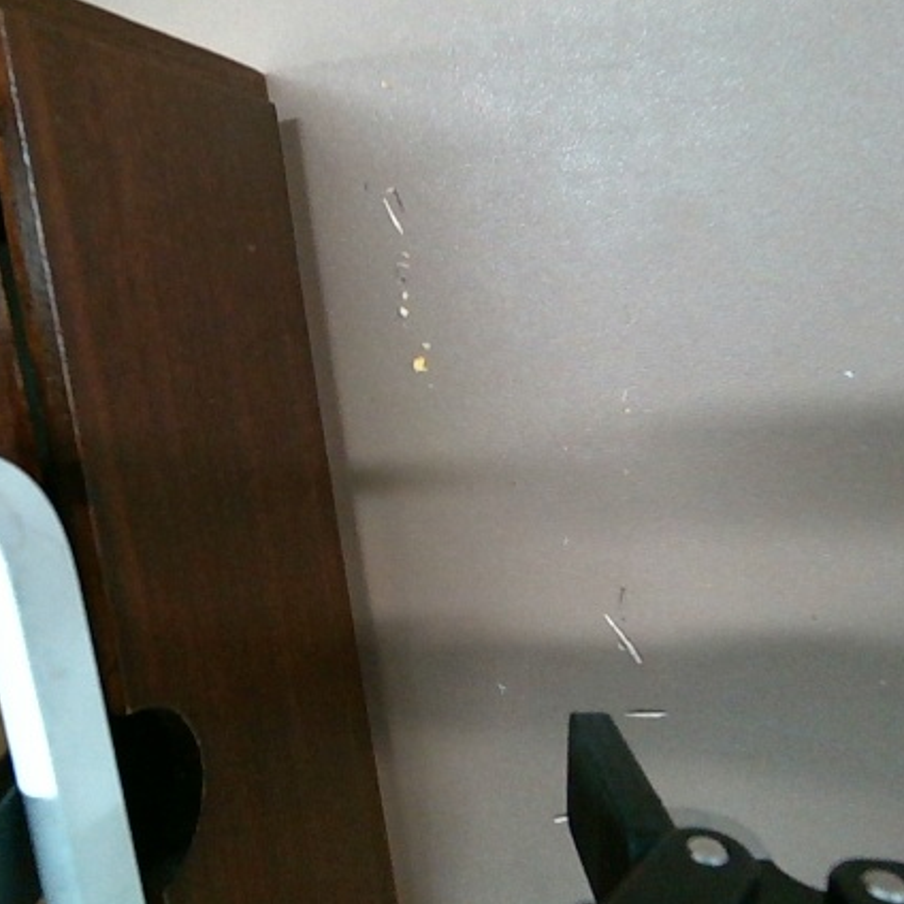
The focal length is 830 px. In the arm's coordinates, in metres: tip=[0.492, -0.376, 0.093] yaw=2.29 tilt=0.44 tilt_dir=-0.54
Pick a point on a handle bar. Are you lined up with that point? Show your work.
Handle bar: pixel (7, 606)
Spot straight below the gripper: (478, 556)
Gap right in the picture ≈ -0.022 m
Gap up in the picture ≈ 0.047 m (measured parallel to the ground, though from here the point appears below the landing spot)
Picture right, in the arm's axes = (cos(yaw), sin(yaw)) = (cos(2.29), sin(2.29)) = (-0.659, 0.752)
Picture up, in the arm's axes = (-sin(yaw), cos(yaw)) = (-0.752, -0.659)
Move = gap right × picture right + gap up × picture up = -0.022 × (-0.659, 0.752) + 0.047 × (-0.752, -0.659) = (-0.021, -0.048) m
Goal = tip + move = (0.492, -0.376) + (-0.021, -0.048) = (0.471, -0.424) m
Distance to move = √((-0.021)² + (-0.048)²) = 0.052 m
Lined up (within 0.02 m)? 0.052 ≥ 0.02, so no
